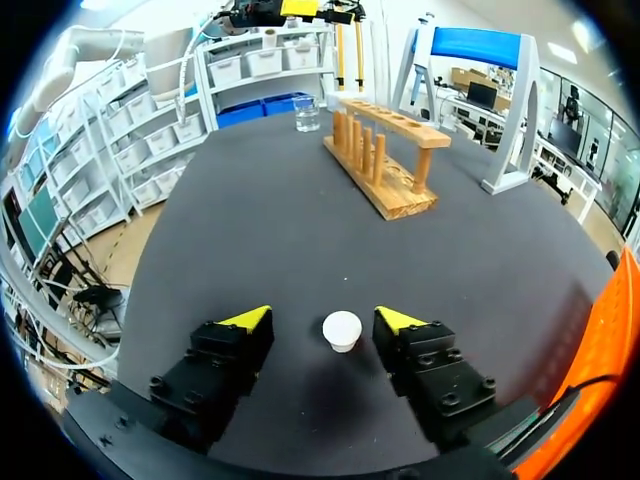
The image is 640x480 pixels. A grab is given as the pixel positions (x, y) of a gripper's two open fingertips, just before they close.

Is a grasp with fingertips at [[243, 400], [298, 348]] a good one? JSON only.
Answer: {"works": false, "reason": "misses"}

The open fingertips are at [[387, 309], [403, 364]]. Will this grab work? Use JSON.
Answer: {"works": false, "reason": "misses"}

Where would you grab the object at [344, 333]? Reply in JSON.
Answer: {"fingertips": [[307, 338], [375, 335]]}

